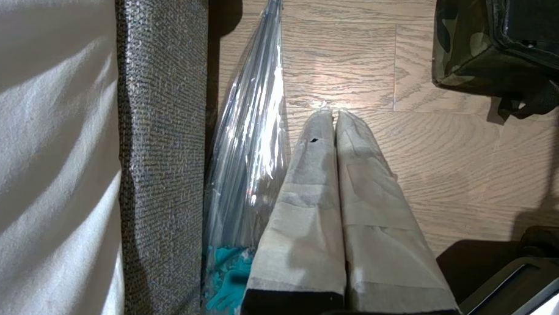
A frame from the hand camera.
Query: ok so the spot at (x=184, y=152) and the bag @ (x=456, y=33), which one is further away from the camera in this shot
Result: the bag @ (x=456, y=33)
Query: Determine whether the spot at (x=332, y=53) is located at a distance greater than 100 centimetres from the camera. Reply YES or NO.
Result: NO
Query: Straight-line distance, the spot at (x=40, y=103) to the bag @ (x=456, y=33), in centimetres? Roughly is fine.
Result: 49 centimetres
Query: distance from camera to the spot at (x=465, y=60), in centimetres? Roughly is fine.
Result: 47 centimetres
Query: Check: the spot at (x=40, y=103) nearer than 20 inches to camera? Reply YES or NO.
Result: YES
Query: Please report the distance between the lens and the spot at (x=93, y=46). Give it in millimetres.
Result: 237 millimetres
